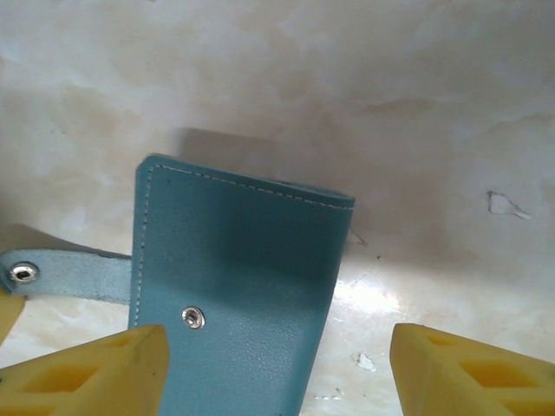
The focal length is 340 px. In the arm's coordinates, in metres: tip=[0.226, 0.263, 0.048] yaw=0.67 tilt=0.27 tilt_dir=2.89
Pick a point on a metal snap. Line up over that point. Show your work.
Metal snap: pixel (192, 315)
Going straight down, the gripper lands at: (286, 315)
Gap right in the image: about -0.032 m
Gap up in the image: about -0.004 m
Image right, in the arm's axes = (cos(yaw), sin(yaw)) = (cos(0.67), sin(0.67)) = (0.784, 0.621)
Image up, in the arm's axes = (-sin(yaw), cos(yaw)) = (-0.621, 0.784)
Move = gap right * image right + gap up * image up = -0.032 * (0.784, 0.621) + (-0.004) * (-0.621, 0.784) = (-0.023, -0.023) m
Goal = tip + move = (0.226, 0.263) + (-0.023, -0.023) = (0.203, 0.240) m
Distance to move = sqrt((-0.023)^2 + (-0.023)^2) = 0.033 m
Lined up already (within 0.02 m)? 0.033 >= 0.02, so no
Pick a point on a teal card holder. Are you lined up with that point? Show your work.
Teal card holder: pixel (234, 266)
Going straight down, the gripper lands at: (286, 315)
Gap right in the image: about -0.016 m
Gap up in the image: about 0.015 m
Image right, in the arm's axes = (cos(yaw), sin(yaw)) = (cos(0.67), sin(0.67)) = (0.784, 0.621)
Image up, in the arm's axes = (-sin(yaw), cos(yaw)) = (-0.621, 0.784)
Move = gap right * image right + gap up * image up = -0.016 * (0.784, 0.621) + 0.015 * (-0.621, 0.784) = (-0.022, 0.002) m
Goal = tip + move = (0.226, 0.263) + (-0.022, 0.002) = (0.204, 0.265) m
Distance to move = sqrt((-0.022)^2 + 0.002^2) = 0.022 m
Lined up (within 0.02 m)? 0.022 >= 0.02, so no
